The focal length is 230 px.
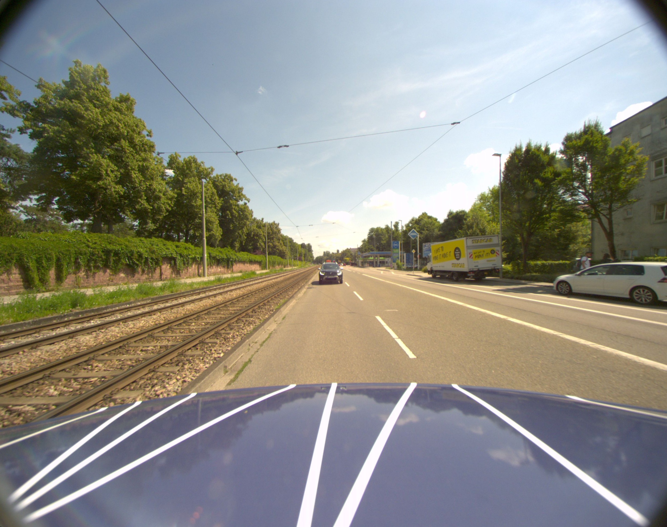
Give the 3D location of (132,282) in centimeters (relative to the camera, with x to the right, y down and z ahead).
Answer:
(-1422, 114, 1645)

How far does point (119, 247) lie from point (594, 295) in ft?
82.2

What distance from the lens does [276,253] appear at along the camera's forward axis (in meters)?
75.3

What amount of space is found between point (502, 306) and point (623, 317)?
2.85 m

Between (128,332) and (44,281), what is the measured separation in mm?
10671

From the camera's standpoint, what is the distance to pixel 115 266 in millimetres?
15141

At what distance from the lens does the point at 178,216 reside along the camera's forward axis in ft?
110

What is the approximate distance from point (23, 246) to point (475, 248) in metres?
25.7

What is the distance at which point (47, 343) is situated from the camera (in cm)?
542

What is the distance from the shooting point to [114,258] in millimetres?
14973

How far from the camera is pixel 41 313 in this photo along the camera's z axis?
6894mm

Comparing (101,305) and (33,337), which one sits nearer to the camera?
(33,337)

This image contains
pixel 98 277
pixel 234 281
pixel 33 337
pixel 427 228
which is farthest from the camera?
pixel 427 228

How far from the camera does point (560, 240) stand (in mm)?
28520

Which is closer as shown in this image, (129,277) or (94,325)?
(94,325)

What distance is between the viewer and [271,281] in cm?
2267

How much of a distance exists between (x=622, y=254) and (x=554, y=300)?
45.6ft

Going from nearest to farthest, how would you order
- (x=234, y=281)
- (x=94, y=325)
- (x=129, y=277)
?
(x=94, y=325) < (x=129, y=277) < (x=234, y=281)

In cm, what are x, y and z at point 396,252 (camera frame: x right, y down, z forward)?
(1519, -338, 5785)

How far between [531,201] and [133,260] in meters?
28.2

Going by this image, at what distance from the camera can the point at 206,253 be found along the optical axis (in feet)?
80.8

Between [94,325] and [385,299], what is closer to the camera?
[94,325]

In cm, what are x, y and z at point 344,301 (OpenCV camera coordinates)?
(46, 158, 1061)
